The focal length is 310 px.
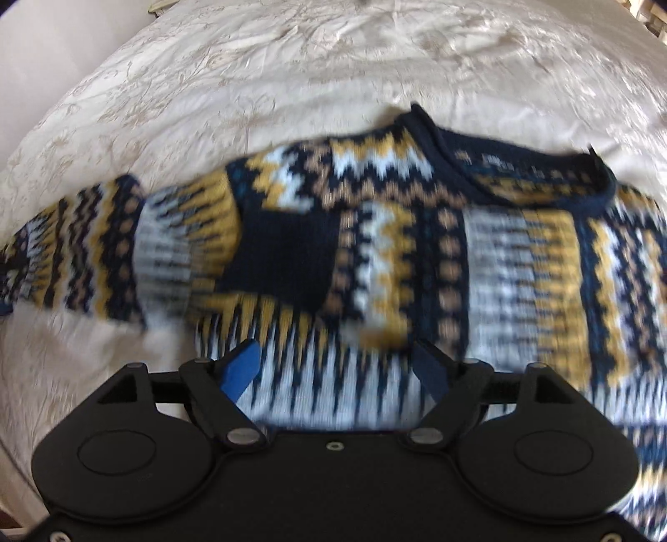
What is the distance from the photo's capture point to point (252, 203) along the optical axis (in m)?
0.214

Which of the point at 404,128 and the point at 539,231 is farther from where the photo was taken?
the point at 404,128

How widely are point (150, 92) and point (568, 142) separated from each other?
504 millimetres

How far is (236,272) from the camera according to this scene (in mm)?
196

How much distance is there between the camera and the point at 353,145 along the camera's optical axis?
22.2cm

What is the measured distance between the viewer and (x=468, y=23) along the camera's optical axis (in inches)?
13.33

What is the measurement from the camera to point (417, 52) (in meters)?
0.294

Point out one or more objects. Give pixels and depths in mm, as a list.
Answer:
- small knitted sweater [417,233]: 192 mm
- cream bedspread [249,62]: 306 mm

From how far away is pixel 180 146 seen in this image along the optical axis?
9.84 inches

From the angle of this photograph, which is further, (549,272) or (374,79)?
(374,79)

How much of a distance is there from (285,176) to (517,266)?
0.171 metres

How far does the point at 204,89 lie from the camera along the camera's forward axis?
0.292 m

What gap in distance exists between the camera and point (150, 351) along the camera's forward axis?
180 millimetres

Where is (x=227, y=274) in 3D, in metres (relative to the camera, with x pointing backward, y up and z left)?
(-0.197, 0.001, 0.072)

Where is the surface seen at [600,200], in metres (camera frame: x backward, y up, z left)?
(-0.174, 0.059, -0.207)

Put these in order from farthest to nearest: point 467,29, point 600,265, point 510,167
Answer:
point 467,29
point 510,167
point 600,265

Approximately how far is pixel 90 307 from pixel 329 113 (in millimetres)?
261

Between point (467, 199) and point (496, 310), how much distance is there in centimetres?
8.4
